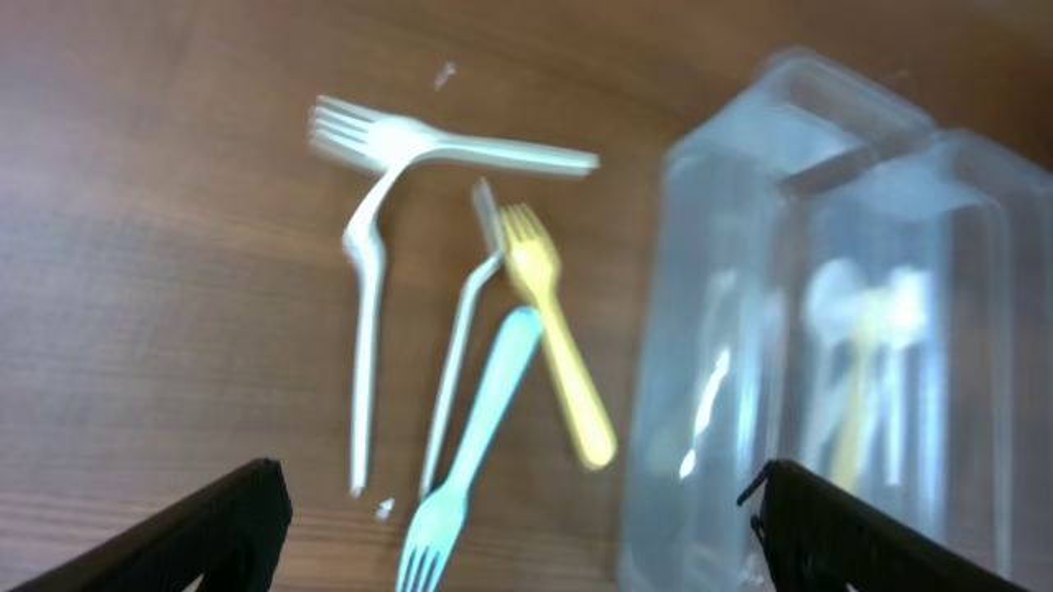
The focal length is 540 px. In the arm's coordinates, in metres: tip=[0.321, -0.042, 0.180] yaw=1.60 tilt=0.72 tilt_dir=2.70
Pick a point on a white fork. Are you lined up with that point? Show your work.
White fork: at (379, 140)
Going straight down, the gripper lands at: (384, 421)
Offset right in the image ≈ -0.012 m
Offset up in the image ≈ 0.149 m
Image right, in the arm's axes = (cos(yaw), sin(yaw)) = (cos(1.60), sin(1.60)) = (-0.029, 1.000)
Image up, in the arm's axes = (-sin(yaw), cos(yaw)) = (-1.000, -0.029)
Move = offset right × image right + offset up × image up = -0.012 × (-0.029, 1.000) + 0.149 × (-1.000, -0.029) = (-0.149, -0.016) m
Goal = tip + move = (0.321, -0.042) + (-0.149, -0.016) = (0.172, -0.058) m
Distance to move = √((-0.149)² + (-0.016)²) = 0.150 m
Lined up (within 0.02 m)? 0.150 ≥ 0.02, so no
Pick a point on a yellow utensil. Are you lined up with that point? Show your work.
Yellow utensil: at (532, 260)
Going straight down, the gripper lands at: (384, 421)
Offset right in the image ≈ 0.078 m
Offset up in the image ≈ 0.090 m
Image right, in the arm's axes = (cos(yaw), sin(yaw)) = (cos(1.60), sin(1.60)) = (-0.029, 1.000)
Image up, in the arm's axes = (-sin(yaw), cos(yaw)) = (-1.000, -0.029)
Move = offset right × image right + offset up × image up = 0.078 × (-0.029, 1.000) + 0.090 × (-1.000, -0.029) = (-0.092, 0.075) m
Goal = tip + move = (0.321, -0.042) + (-0.092, 0.075) = (0.229, 0.033) m
Distance to move = √((-0.092)² + 0.075²) = 0.119 m
Lined up (within 0.02 m)? 0.119 ≥ 0.02, so no
